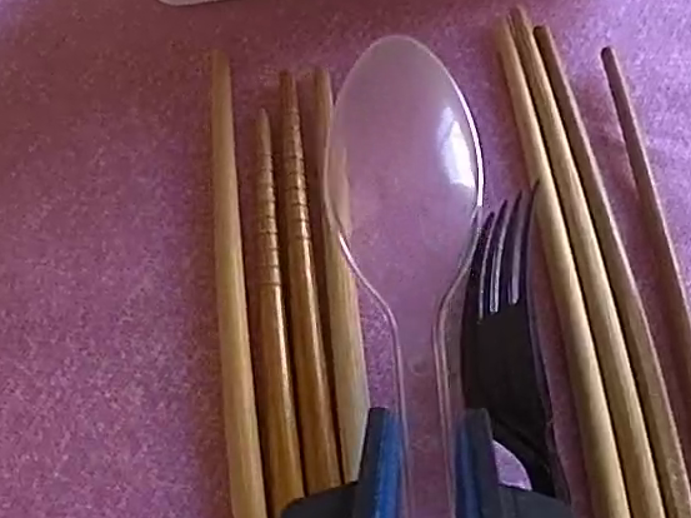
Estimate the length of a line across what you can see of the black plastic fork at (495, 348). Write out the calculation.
Actual span ≈ 1.6 cm
Edges: (460, 353), (537, 344)
Span in pixels = √((537 − 460)² + (353 − 344)²) = 78 px
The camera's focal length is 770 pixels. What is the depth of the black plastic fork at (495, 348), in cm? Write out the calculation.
Distance = focal length × actual span ÷ span in pixels = 770 × 1.6 ÷ 78 = 15.8 cm
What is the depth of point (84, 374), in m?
0.15
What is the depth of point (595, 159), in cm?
17.6
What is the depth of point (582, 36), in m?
0.19
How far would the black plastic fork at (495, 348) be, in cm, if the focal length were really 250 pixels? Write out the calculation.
Distance = focal length × actual span ÷ span in pixels = 250 × 1.6 ÷ 78 = 5.1 cm
